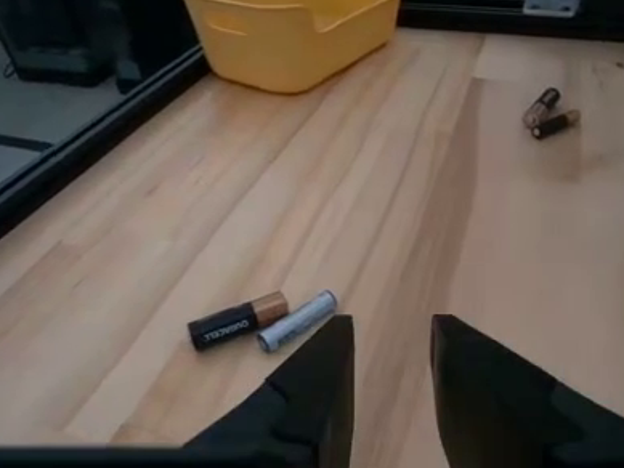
Q1. Give me the depth of the point at (143, 385). (Unit: m)
A1. 0.239 meters

Q2. How long would a straight line from the point at (146, 5) to the point at (122, 366) be? (Unit: m)
A2. 2.301 meters

Q3. How far does the camera sit from the point at (597, 183)? (Unit: m)
A3. 0.329 meters

Q4. What's the as-the-crow-flies distance from the point at (143, 385) to the point at (364, 281)? (Unit: m)
A4. 0.120 meters

Q5. Compute the norm of the vector from the point at (491, 330) to the point at (172, 375). (Unit: m)
A5. 0.152 meters

Q6. The point at (364, 281) or the point at (146, 5), farther from camera?
A6. the point at (146, 5)

Q7. Distance of the point at (122, 366) from camera < 0.4 meters?
A7. yes

Q8. Could you estimate how far the point at (172, 375) is from the camera? (Unit: m)
A8. 0.241 meters

